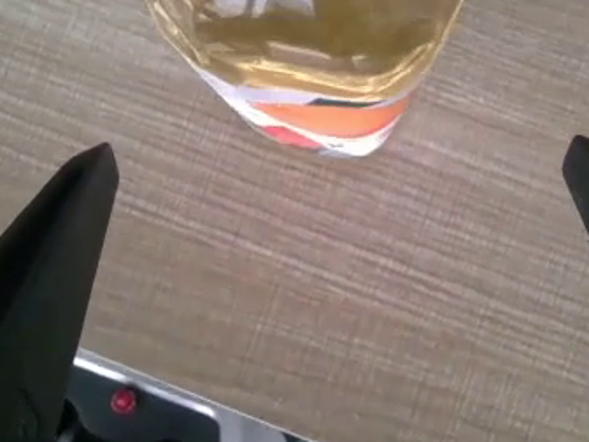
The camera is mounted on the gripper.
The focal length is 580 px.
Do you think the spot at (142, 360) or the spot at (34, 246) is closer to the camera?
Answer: the spot at (34, 246)
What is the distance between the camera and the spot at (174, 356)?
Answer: 22.5 cm
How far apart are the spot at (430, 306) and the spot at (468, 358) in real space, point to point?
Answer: 2.3 cm
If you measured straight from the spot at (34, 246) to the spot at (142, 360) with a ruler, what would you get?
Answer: 14.6 cm
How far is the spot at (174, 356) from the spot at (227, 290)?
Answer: 3.3 cm
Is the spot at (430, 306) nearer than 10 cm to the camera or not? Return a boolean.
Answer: false
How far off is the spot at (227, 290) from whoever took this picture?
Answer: 22.4 cm
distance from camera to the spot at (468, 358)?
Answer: 21.5 cm
